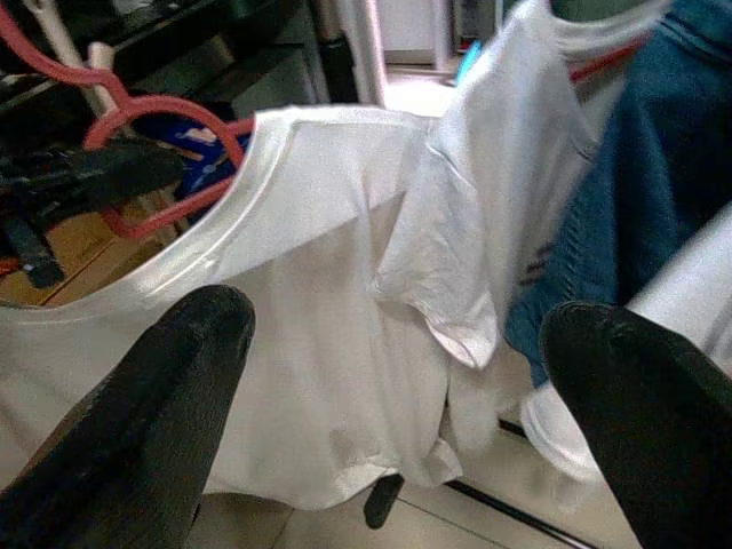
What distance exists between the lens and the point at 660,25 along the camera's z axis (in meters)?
0.260

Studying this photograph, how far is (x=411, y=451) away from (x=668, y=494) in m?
0.638

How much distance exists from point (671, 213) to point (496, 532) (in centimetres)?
75.8

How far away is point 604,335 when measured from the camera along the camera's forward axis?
0.082 m

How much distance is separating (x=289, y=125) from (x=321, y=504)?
72.0 cm

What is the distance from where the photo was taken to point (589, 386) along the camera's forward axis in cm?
8.7

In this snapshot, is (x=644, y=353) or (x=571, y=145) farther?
(x=571, y=145)

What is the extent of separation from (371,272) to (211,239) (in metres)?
0.177

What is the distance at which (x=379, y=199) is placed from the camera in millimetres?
368

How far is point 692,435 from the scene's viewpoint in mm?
65

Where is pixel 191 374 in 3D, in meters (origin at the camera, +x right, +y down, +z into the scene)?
(-0.027, 0.017, 0.071)

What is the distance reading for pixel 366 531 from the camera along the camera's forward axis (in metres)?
0.880

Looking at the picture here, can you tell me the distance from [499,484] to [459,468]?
0.551 feet

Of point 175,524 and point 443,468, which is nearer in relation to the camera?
point 175,524

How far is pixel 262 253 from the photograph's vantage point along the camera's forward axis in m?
0.323

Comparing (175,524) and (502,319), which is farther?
(502,319)

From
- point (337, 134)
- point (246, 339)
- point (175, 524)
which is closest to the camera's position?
point (175, 524)

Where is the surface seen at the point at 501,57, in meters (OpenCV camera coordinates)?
(0.089, -0.137, 0.301)

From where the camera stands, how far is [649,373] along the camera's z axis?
7.3 centimetres

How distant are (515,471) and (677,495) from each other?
36.55 inches

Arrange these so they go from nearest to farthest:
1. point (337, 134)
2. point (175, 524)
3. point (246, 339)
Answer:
point (175, 524) < point (246, 339) < point (337, 134)

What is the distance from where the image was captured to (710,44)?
0.247m

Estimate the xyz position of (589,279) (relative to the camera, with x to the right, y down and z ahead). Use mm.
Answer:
(160, 9, 328)
